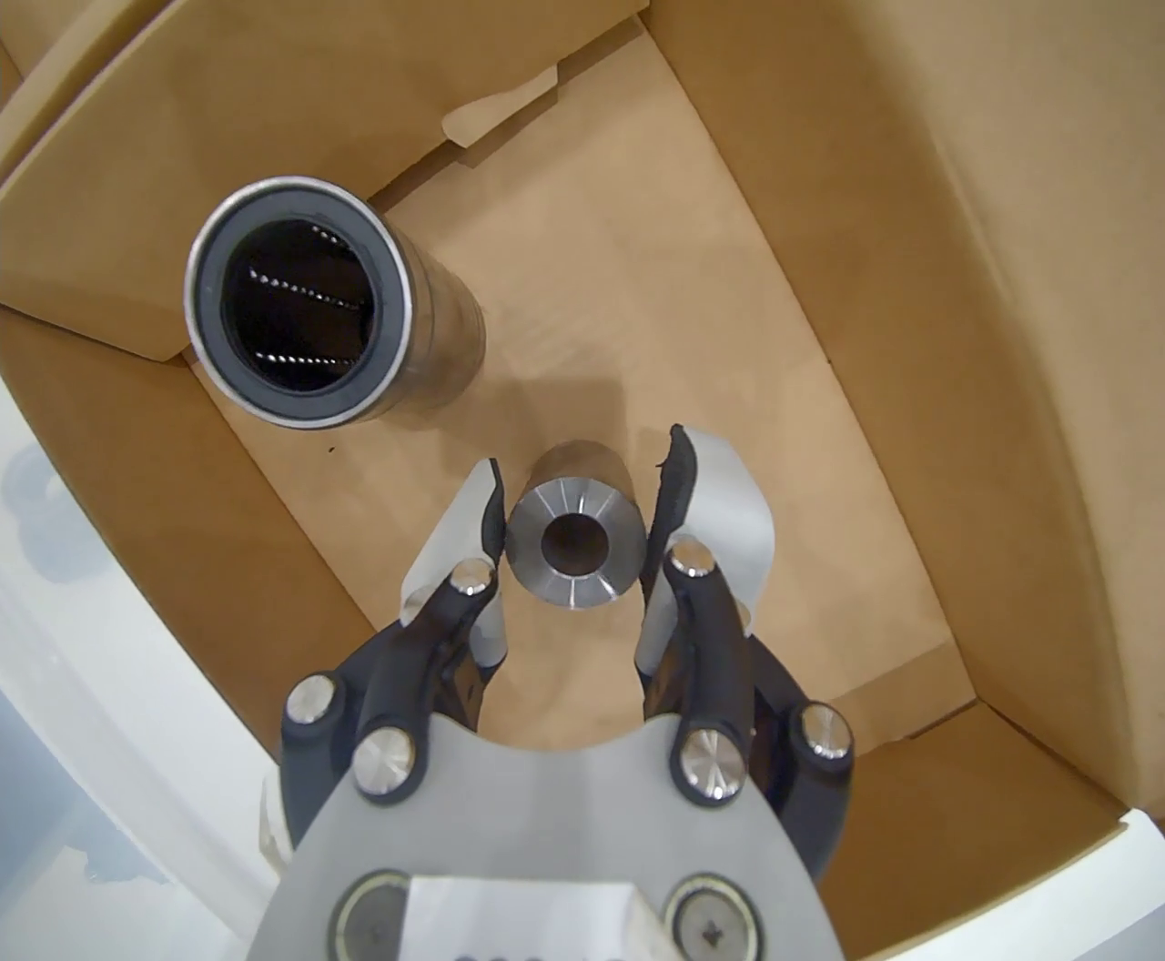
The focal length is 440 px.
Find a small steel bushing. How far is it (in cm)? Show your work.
Position in the image: (570, 545)
Edge pixels: (509, 524), (643, 524)
Size in the image = 643 - 509 = 134 px
True size: about 3.3 cm
Distance = focal length * true size / size in the image = 440 * 3.3 / 134 = 10.8 cm
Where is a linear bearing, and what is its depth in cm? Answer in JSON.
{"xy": [296, 300], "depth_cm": 10.4}
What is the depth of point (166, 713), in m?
0.194
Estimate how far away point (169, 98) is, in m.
0.089
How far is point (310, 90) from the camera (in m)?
0.102
